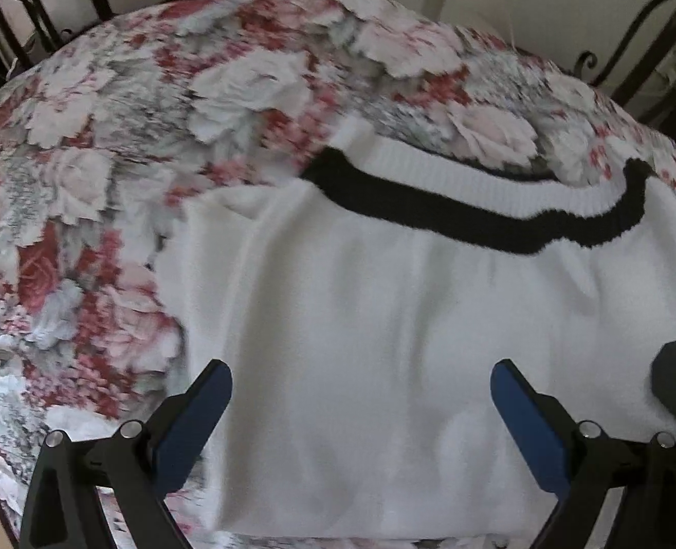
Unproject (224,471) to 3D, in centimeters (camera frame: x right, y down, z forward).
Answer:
(-6.6, 11.0, 14.4)

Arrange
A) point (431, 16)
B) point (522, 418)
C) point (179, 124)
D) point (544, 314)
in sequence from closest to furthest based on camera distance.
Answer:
point (522, 418), point (544, 314), point (179, 124), point (431, 16)

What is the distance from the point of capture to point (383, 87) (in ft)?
0.667

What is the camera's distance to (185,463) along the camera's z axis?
71mm

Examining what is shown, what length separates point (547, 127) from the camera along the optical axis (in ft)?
0.608

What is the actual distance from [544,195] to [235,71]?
0.836ft

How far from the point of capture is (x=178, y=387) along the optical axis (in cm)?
16.8

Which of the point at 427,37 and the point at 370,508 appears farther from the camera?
the point at 427,37

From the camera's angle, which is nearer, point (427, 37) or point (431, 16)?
point (427, 37)

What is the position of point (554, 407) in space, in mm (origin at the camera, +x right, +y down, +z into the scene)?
(63, 39, 70)

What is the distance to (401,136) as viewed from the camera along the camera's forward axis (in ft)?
0.648

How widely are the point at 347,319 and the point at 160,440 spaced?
12.4 cm

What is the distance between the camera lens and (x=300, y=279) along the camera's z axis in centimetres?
17.7

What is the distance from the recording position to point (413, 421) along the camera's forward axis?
0.162 m

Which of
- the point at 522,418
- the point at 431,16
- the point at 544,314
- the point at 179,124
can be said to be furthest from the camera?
the point at 431,16

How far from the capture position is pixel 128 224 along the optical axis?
0.176m

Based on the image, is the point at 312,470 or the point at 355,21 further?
the point at 355,21

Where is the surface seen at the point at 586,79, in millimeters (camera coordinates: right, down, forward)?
(525, -425, 418)

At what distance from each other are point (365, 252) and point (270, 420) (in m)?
0.110

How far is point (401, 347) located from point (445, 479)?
0.088 metres

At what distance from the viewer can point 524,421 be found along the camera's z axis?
0.253 ft

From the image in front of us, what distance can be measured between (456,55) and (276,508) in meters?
0.361

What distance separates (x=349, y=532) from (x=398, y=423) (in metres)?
0.076
